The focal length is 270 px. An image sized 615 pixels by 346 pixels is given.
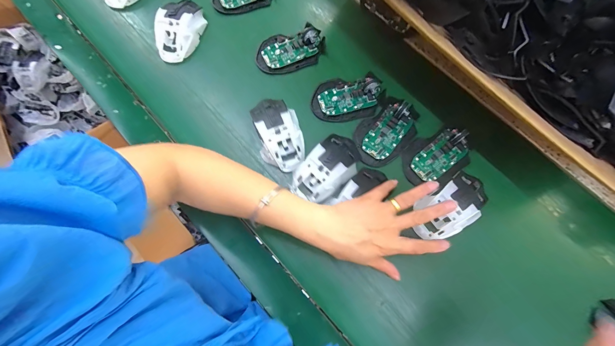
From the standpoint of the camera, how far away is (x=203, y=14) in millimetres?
479

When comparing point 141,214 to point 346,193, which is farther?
point 346,193

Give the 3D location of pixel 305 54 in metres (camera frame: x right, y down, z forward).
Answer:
(-0.003, -0.199, 0.456)

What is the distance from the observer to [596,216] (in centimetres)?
44.7

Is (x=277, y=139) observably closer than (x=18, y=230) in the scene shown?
No

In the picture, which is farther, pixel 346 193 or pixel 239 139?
pixel 239 139

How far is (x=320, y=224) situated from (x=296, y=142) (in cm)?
12.8

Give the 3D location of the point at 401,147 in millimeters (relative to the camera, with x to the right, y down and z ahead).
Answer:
(144, -38, 417)

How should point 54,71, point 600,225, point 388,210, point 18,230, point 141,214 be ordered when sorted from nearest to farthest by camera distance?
point 18,230 → point 141,214 → point 388,210 → point 600,225 → point 54,71

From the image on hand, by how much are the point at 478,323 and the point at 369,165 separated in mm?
266

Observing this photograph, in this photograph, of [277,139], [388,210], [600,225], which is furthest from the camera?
[600,225]

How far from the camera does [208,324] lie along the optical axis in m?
0.26

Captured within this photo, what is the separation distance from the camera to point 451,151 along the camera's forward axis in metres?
0.41

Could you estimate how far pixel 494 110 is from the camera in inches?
17.50

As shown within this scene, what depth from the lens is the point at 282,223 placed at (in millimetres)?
330

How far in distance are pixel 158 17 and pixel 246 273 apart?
42.0 centimetres

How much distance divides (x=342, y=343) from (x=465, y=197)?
0.25 metres

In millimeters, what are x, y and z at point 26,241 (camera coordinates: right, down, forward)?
(-155, 38, 150)

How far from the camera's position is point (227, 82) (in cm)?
44.3

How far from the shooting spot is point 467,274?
0.43 m

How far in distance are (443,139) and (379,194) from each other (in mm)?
148

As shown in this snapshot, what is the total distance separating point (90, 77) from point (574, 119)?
671 mm

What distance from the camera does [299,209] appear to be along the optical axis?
1.075 ft
